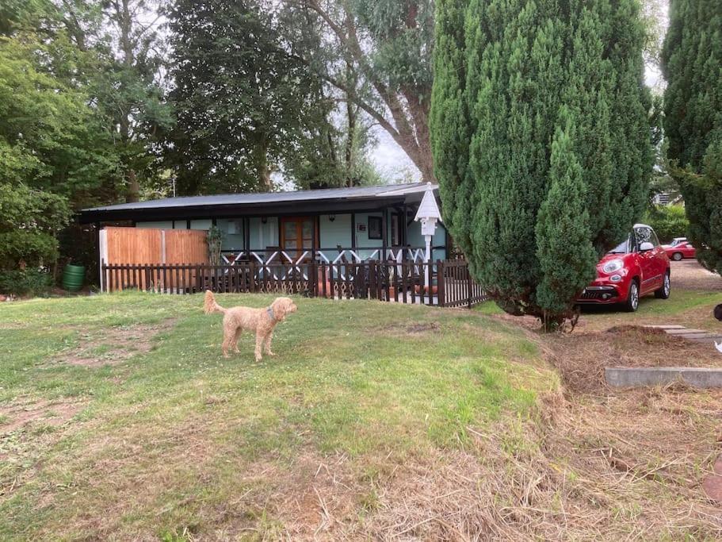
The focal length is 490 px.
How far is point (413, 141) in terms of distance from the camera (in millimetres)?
22016

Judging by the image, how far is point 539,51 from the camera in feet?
18.5

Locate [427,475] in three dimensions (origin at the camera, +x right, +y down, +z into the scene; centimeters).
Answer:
(38, 116, 277)

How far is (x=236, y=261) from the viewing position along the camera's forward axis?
1477cm

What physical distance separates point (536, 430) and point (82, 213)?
17906 millimetres

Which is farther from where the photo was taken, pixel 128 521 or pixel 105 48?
pixel 105 48

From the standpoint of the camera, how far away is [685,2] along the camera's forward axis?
6090 mm

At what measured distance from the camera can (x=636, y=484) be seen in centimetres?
299

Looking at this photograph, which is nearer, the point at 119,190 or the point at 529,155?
the point at 529,155

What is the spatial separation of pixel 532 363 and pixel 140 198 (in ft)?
85.5

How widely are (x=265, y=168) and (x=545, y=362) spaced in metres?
24.7

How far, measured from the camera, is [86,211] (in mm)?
17078

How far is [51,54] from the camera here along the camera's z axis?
56.5 feet

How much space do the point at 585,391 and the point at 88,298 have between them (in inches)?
376

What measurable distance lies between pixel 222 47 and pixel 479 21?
20.4m

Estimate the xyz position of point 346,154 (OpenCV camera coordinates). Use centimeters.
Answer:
(-84, -690, 2906)

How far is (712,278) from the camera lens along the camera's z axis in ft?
50.9

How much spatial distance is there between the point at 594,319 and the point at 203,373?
751 centimetres

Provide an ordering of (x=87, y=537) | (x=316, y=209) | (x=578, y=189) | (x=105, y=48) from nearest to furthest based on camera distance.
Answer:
(x=87, y=537) < (x=578, y=189) < (x=316, y=209) < (x=105, y=48)

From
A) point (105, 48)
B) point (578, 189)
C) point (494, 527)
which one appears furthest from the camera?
point (105, 48)

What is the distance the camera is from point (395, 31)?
18.5 metres

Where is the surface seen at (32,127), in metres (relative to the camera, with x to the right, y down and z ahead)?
(-9.62, -4.21, 14.39)
